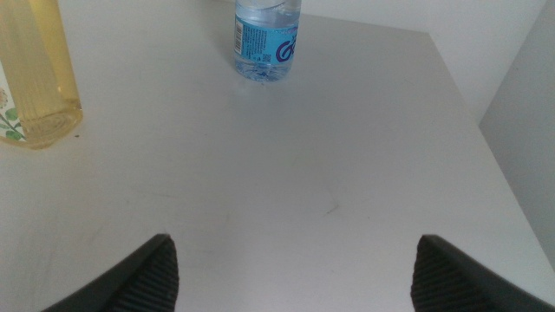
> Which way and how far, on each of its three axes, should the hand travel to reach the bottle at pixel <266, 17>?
Left: 1.7 cm, up: 6.8 cm, forward: 29.7 cm.
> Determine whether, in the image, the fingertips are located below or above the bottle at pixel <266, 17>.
Below.
